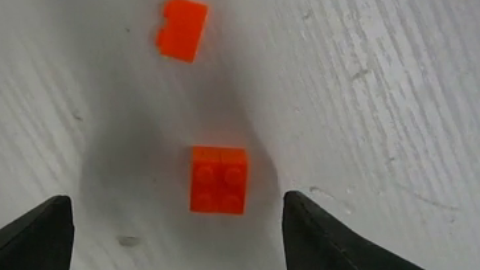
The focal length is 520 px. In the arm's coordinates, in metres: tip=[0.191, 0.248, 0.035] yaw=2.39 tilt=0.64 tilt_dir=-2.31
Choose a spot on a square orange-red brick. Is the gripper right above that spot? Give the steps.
Square orange-red brick: pixel (220, 179)
Spot straight below the gripper: (179, 190)
Gap right in the picture ≈ 0.012 m
Gap up in the picture ≈ 0.007 m
Picture right, in the arm's axes = (cos(yaw), sin(yaw)) = (cos(2.39), sin(2.39)) = (-0.731, 0.683)
Picture up, in the arm's axes = (-sin(yaw), cos(yaw)) = (-0.683, -0.731)
Move = gap right × picture right + gap up × picture up = 0.012 × (-0.731, 0.683) + 0.007 × (-0.683, -0.731) = (-0.014, 0.003) m
Target = tip + move = (0.191, 0.248) + (-0.014, 0.003) = (0.177, 0.251) m
Length of the move = √((-0.014)² + 0.003²) = 0.014 m
Lined up (within 0.02 m)? 0.014 < 0.02, so yes
